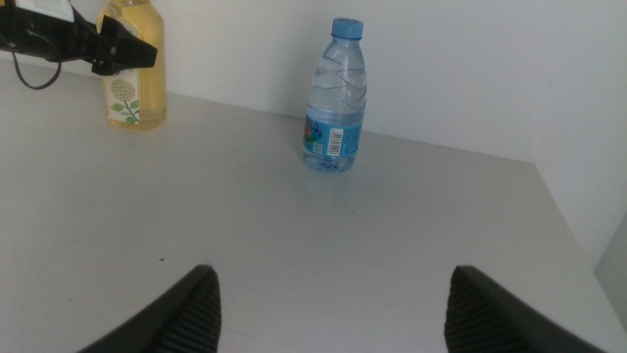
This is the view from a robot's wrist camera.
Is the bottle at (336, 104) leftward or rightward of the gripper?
right

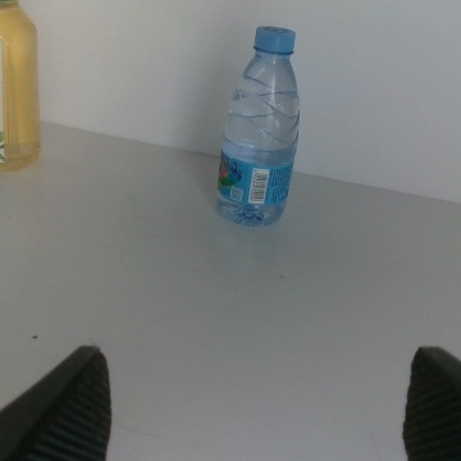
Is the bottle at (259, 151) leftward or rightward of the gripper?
right

